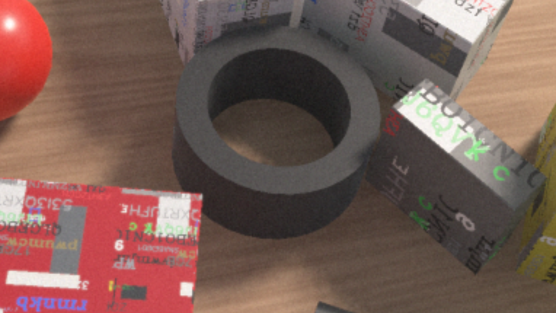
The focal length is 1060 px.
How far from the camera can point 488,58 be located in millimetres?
657

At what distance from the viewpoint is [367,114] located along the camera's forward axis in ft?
1.845

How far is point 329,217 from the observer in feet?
1.874

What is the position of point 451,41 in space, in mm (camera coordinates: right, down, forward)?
(94, -62, 566)

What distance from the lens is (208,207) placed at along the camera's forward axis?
0.563m

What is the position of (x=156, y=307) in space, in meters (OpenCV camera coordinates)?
(-0.037, 0.046, 0.327)

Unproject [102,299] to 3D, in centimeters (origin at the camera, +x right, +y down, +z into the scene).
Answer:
(-5.3, 4.3, 32.6)

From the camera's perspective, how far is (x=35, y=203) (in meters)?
0.341

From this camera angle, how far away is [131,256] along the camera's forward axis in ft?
1.099

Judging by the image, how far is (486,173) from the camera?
522 millimetres

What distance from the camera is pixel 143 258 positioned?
1.100 feet

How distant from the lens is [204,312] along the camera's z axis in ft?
1.781
